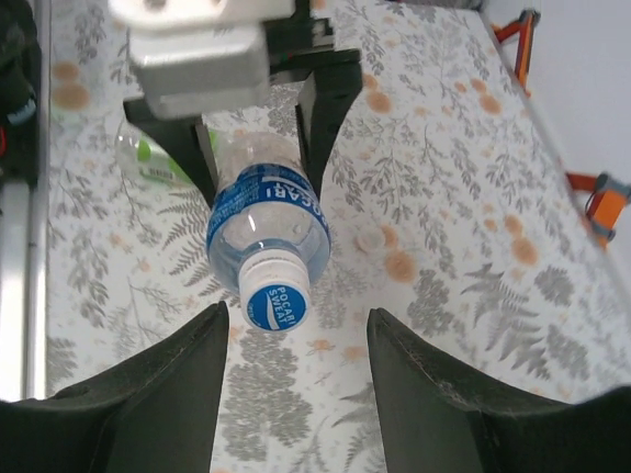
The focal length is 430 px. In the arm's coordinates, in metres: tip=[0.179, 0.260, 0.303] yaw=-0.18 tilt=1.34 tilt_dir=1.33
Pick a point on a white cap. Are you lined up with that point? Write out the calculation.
White cap: pixel (274, 282)
Where the gripper would land if lowered vertically: (216, 416)
Offset right in the picture ≈ -0.005 m, ignoring height (the point only appears right of the landing spot because of the viewpoint)
Offset up in the picture ≈ 0.019 m
Picture right, in the arm's axes = (cos(yaw), sin(yaw)) = (cos(-0.18), sin(-0.18)) = (0.984, -0.179)
Picture up, in the arm's axes = (-sin(yaw), cos(yaw)) = (0.179, 0.984)
Move = offset right · picture right + offset up · picture up = -0.005 · (0.984, -0.179) + 0.019 · (0.179, 0.984) = (-0.002, 0.020) m
Goal = tip + move = (0.179, 0.260) + (-0.002, 0.020) = (0.177, 0.280) m
Length of the move = √((-0.002)² + 0.020²) = 0.02010 m
Lined up (within 0.02 m)? 0.02010 ≥ 0.02, so no
